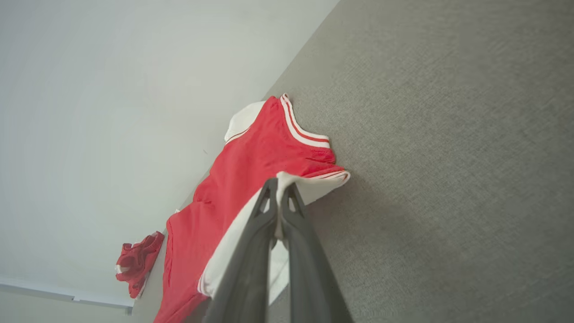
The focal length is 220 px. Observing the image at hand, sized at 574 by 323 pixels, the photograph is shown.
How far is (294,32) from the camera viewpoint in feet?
1.75

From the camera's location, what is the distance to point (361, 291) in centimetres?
15.9

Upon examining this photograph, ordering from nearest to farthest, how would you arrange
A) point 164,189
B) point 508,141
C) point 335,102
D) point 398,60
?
point 508,141, point 398,60, point 335,102, point 164,189

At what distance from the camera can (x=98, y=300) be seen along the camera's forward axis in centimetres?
116.4

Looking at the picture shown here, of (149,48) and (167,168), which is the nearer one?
(149,48)

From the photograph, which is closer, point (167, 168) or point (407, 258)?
point (407, 258)

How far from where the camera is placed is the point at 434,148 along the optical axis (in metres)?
0.15

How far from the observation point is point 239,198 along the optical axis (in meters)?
0.30

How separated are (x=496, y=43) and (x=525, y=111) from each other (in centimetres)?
6.0

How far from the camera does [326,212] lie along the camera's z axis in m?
0.20

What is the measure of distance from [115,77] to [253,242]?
0.70 metres

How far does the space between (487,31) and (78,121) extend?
2.815ft

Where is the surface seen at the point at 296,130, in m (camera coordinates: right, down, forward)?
(0.012, -0.061, 0.282)

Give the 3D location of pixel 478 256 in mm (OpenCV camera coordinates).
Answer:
(109, 45, 122)

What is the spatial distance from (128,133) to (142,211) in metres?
0.32

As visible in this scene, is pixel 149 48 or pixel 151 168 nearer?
pixel 149 48

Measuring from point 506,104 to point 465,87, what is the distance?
0.03 meters

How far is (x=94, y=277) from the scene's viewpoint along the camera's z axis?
1039 millimetres

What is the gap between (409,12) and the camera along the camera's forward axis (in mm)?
221

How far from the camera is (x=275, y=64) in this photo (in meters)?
0.57

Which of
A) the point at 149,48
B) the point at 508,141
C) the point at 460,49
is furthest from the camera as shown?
the point at 149,48

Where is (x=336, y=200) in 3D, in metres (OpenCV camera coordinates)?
(0.044, 0.020, 0.201)

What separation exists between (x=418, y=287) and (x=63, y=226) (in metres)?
1.17
